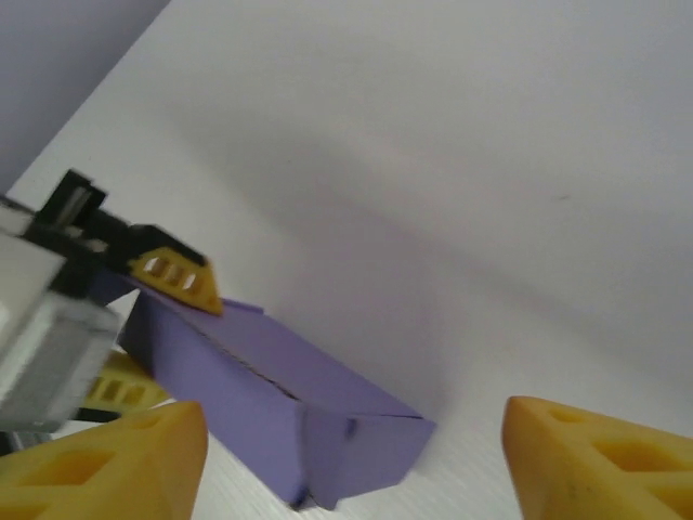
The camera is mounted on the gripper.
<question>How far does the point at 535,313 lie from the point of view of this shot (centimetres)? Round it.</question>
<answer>Roughly 26 cm from the viewpoint.</answer>
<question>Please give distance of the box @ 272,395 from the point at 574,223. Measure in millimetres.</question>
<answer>Roughly 218 mm.</answer>
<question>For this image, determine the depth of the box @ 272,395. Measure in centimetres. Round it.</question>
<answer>Estimated at 16 cm.</answer>
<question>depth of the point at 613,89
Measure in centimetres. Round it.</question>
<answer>Roughly 29 cm from the viewpoint.</answer>
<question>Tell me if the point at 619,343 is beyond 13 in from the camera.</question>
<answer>No</answer>
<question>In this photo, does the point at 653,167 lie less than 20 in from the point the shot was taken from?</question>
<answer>Yes</answer>
